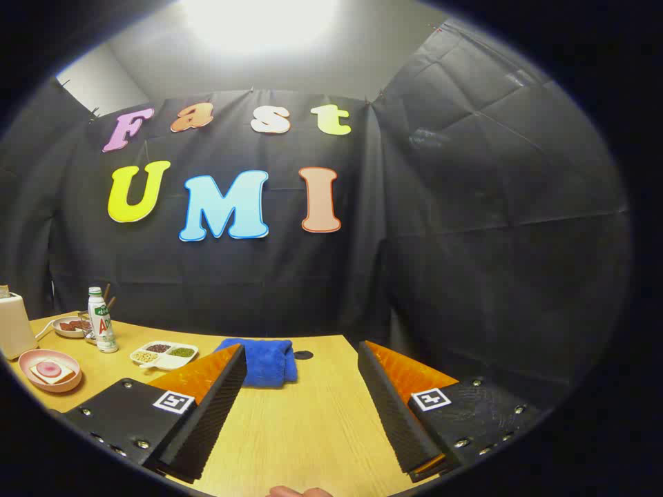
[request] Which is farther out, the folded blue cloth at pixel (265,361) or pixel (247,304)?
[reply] pixel (247,304)
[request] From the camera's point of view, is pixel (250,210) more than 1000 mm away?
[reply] no
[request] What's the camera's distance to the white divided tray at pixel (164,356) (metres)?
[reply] 0.380
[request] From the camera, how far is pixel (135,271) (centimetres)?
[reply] 63.2
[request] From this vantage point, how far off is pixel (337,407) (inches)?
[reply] 11.5
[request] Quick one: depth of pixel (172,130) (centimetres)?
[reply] 73.5
